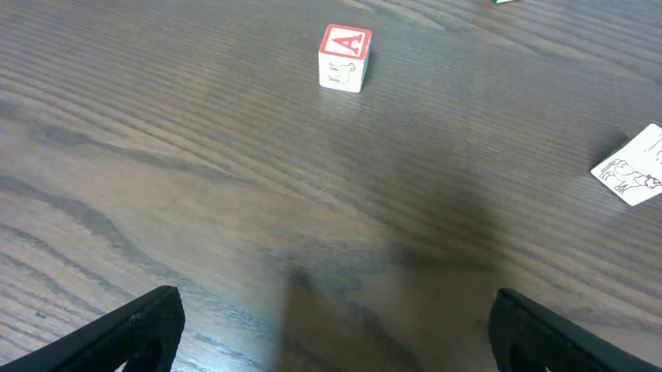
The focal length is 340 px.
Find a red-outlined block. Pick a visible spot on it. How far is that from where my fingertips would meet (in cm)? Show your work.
Where the fingertips would meet: pixel (330, 305), depth ~ 9.5 cm
Red-outlined block: pixel (345, 42), depth ~ 22.0 cm
Ahead = object depth - fingertip depth = 22.0 - 9.5 = 12.5 cm
Right of the fingertips ~ 0.9 cm
Down from the fingertips ~ -12.8 cm
Distance = sqrt(ahead**2 + right**2 + down**2) = sqrt(12.5**2 + 0.9**2 + (-12.8)**2) = 17.9 cm
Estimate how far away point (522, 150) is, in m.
0.22
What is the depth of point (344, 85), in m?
0.23
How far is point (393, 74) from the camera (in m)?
0.25
